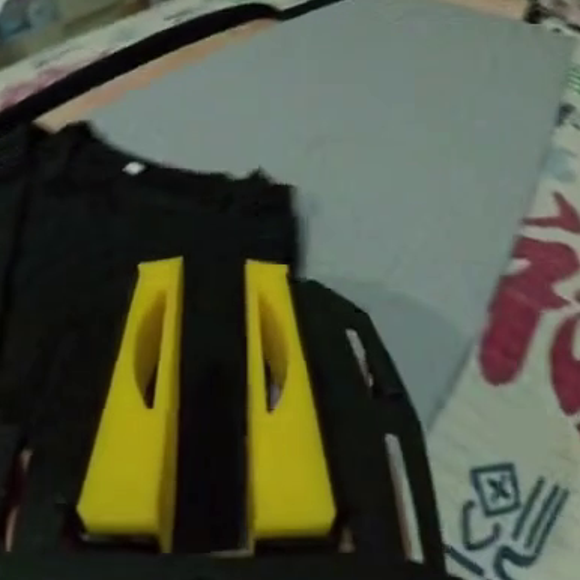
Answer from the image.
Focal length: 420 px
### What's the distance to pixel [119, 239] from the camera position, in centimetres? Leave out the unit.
37.4

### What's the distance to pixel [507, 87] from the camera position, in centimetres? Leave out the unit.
64.5

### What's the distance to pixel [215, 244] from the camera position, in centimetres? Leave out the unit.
36.6

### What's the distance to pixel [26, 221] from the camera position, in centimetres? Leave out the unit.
39.1

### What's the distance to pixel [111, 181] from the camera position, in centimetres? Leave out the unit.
42.4

